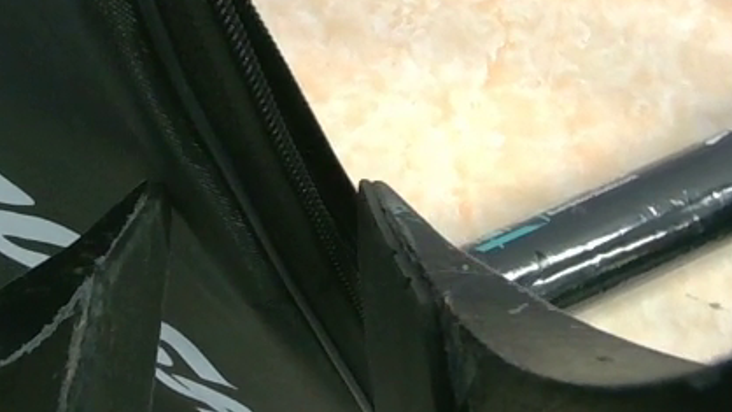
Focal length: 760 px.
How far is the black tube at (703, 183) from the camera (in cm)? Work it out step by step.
True span ~ 5.6 cm
Edge pixels: (688, 149), (726, 236)
Apparent span = sqrt((726 - 688)**2 + (236 - 149)**2) = 95 px
Depth = focal length * true span / apparent span = 760 * 5.6 / 95 = 44.8 cm
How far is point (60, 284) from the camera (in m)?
0.092
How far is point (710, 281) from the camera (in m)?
0.488
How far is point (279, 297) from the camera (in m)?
0.149
